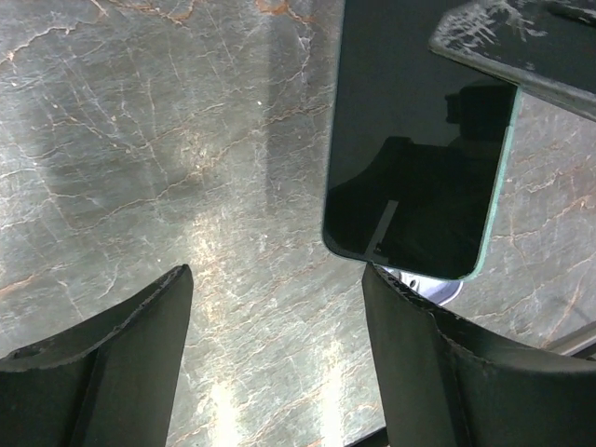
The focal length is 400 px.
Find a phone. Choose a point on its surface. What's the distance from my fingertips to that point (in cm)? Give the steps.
Where the fingertips would meet: pixel (278, 275), depth ≈ 14.9 cm
Phone: pixel (426, 114), depth ≈ 15.8 cm
Ahead = object depth - fingertip depth = 15.8 - 14.9 = 0.9 cm
Right of the fingertips ≈ 5.8 cm
Down from the fingertips ≈ -6.2 cm
Straight-line distance = √(ahead² + right² + down²) = √(0.9² + 5.8² + (-6.2)²) = 8.5 cm
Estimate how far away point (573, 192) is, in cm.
36.3
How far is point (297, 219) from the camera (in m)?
0.230
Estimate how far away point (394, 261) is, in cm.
17.5
